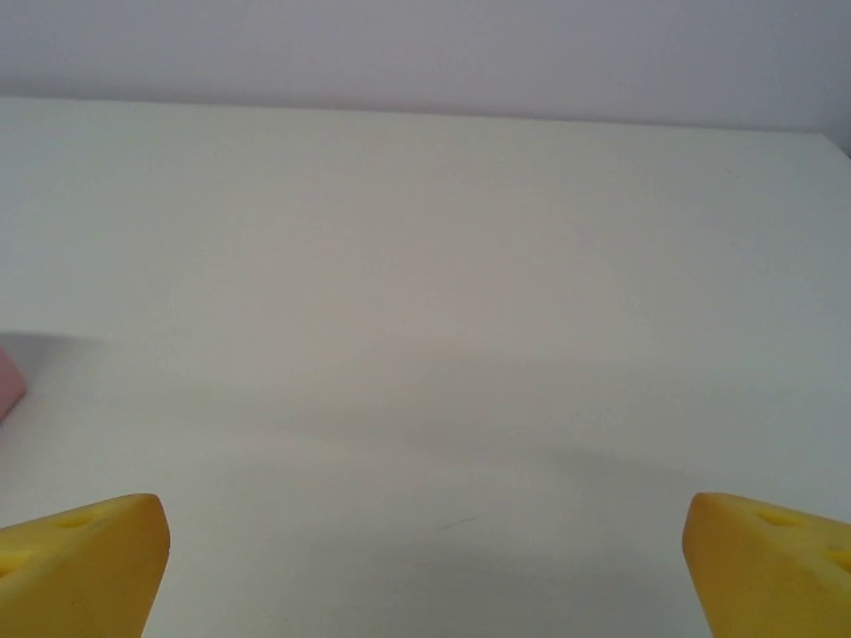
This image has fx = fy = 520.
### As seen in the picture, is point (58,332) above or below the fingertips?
Point (58,332) appears above the fingertips in the picture.

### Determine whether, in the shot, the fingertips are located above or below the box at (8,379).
The fingertips appear below the box at (8,379) in the shot.

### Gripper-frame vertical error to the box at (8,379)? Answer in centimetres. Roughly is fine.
It's 5 centimetres down in the gripper's frame.

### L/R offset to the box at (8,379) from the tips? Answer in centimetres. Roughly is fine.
My estimate is 18 centimetres left.

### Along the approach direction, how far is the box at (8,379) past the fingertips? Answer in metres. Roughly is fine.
That'd be 0.12 metres.

